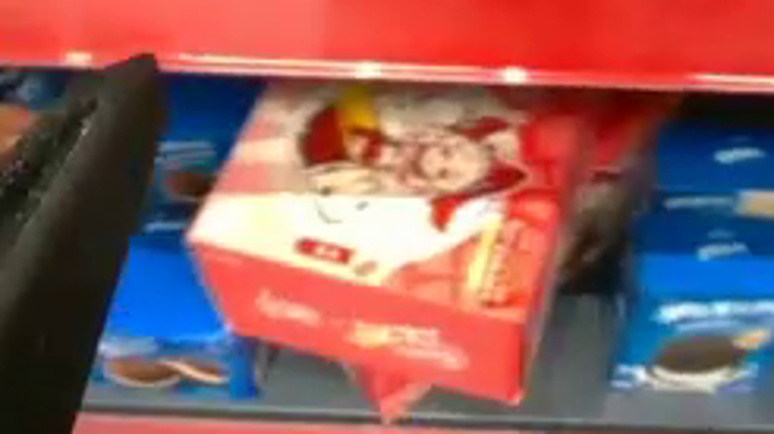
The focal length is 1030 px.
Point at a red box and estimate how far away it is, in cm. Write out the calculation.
Location: (379, 224)
Endpoints: (222, 177), (556, 258)
Size in the image = √((556 - 222)² + (258 - 177)²) = 344 px
True size ≈ 15.4 cm
Depth = focal length · true size / size in the image = 1030 · 15.4 / 344 = 46.1 cm
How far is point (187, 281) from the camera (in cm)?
58.3
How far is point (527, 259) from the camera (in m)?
0.438
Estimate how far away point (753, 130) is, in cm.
58.4
